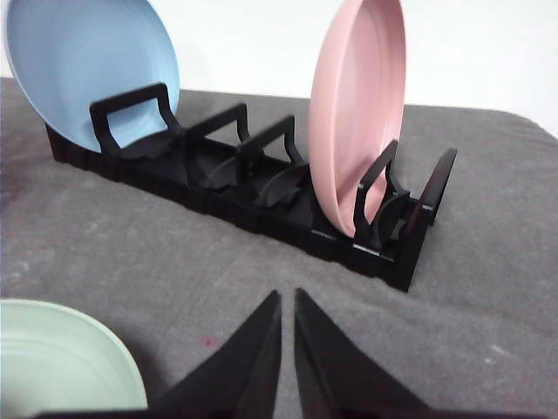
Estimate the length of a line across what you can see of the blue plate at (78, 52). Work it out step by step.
Actual size ≈ 18.8 cm
Edges: (14, 75), (178, 75)
Size in the image = 178 − 14 = 164 px
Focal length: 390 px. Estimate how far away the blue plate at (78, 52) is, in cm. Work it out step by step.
Distance from the camera = focal length × actual size / size in the image = 390 × 18.8 / 164 = 44.7 cm
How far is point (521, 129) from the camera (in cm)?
64.5
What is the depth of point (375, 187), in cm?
38.3
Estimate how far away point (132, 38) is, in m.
0.466
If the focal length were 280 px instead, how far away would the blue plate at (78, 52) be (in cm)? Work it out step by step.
Distance from the camera = focal length × actual size / size in the image = 280 × 18.8 / 164 = 32.1 cm
